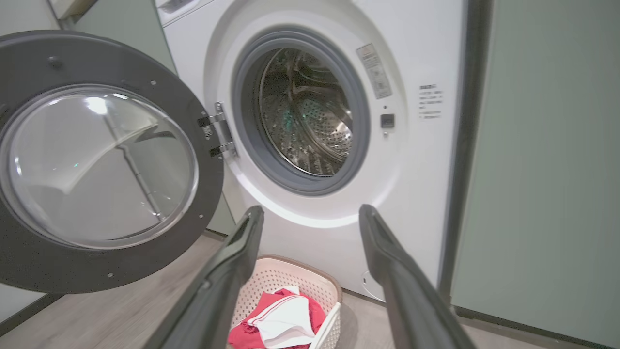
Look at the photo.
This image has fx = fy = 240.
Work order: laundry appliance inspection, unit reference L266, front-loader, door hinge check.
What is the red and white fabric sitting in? A light perforated basket
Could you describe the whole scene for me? A white front-loading washing machine stands between pale grey-green panels with its round door swung open to the left, showing a metal drum. On the floor in front of it is a light-coloured perforated basket holding red and white fabric. Two dark gripper fingers reach into the view from the bottom.
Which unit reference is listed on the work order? The unit reference listed is L266.
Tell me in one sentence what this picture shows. It shows a gripper's view of an open front-loading washing machine with a small basket of red and white cloth on the floor in front of it.
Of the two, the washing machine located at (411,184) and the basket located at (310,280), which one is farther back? Probably the basket.
